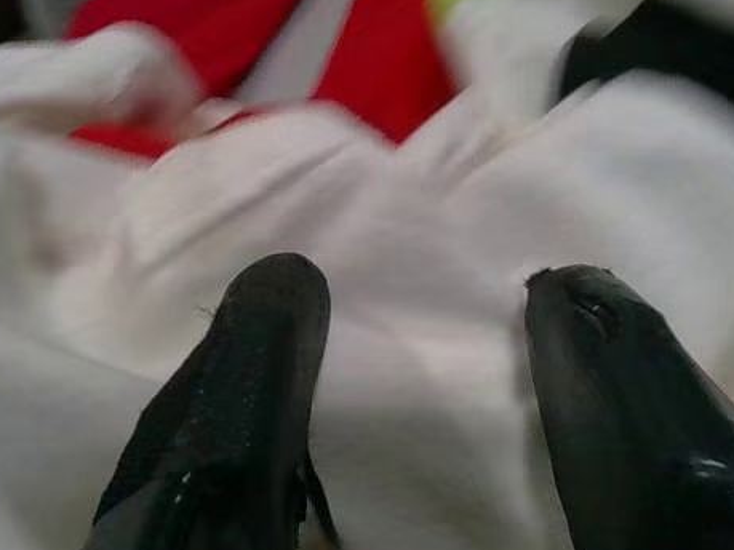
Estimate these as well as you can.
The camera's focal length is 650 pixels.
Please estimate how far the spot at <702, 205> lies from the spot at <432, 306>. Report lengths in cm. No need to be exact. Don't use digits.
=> five centimetres
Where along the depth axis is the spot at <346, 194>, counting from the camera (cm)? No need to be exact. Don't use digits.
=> eleven centimetres
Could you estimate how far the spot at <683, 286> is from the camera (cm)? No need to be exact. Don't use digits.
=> ten centimetres
